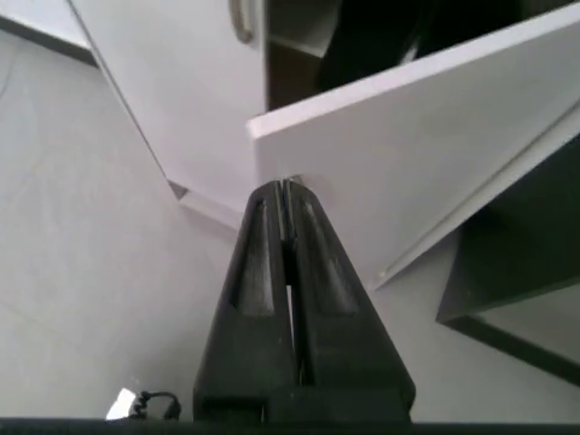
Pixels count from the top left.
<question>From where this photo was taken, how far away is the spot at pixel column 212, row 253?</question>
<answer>1012 millimetres.</answer>
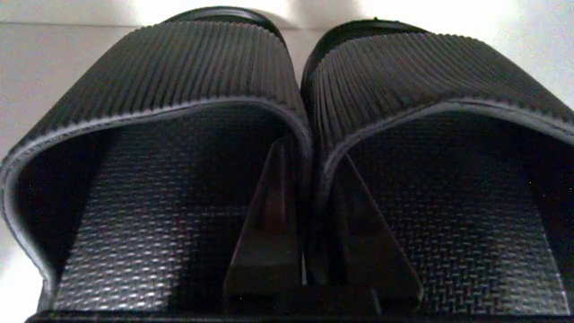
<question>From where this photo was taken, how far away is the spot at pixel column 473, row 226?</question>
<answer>194 millimetres.</answer>
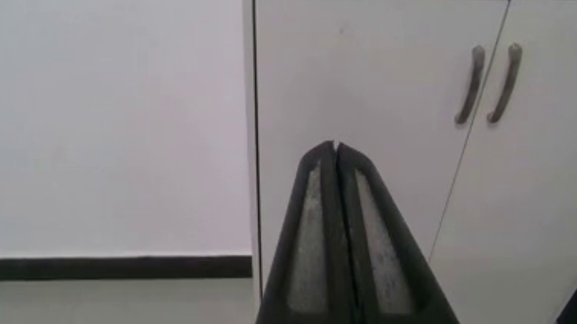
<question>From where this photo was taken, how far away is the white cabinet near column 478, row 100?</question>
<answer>563 millimetres.</answer>
